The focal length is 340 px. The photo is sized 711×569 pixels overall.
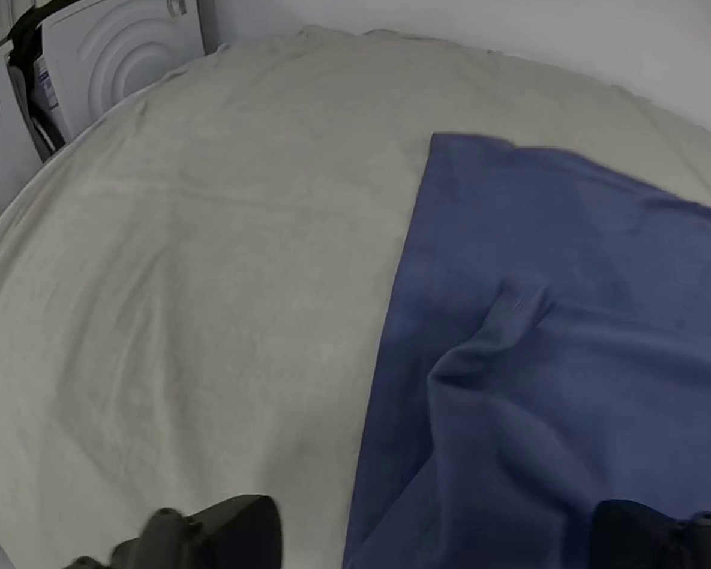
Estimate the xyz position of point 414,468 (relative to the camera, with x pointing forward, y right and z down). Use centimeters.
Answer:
(12.3, 2.1, 7.4)

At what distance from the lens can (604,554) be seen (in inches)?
2.26

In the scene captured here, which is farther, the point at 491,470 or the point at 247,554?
the point at 491,470

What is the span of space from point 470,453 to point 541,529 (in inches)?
1.71

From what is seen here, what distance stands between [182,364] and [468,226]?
189mm

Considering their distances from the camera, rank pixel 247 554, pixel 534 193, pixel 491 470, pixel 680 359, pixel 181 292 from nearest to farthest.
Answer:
1. pixel 247 554
2. pixel 491 470
3. pixel 680 359
4. pixel 181 292
5. pixel 534 193

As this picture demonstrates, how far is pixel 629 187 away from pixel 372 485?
330mm

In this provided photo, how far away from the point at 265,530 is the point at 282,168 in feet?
0.856

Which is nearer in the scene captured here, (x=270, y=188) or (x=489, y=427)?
(x=489, y=427)

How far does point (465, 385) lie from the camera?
0.463ft

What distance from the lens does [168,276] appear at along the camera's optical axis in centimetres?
21.3

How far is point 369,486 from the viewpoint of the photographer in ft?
0.397

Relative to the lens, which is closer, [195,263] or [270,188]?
[195,263]

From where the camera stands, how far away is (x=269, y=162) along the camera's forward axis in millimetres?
292

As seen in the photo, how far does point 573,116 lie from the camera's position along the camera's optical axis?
1.183 ft

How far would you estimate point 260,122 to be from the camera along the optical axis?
1.171 ft

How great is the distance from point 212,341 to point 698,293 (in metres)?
0.326

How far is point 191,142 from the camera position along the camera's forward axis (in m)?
0.352

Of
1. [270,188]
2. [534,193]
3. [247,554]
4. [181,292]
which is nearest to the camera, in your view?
[247,554]

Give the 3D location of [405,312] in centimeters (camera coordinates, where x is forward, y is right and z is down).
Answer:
(17.5, 2.6, 1.4)

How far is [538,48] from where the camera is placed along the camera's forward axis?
0.715m

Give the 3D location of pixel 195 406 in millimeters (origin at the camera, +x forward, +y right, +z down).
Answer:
(154, -82, 56)

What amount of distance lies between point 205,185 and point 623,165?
0.409 metres
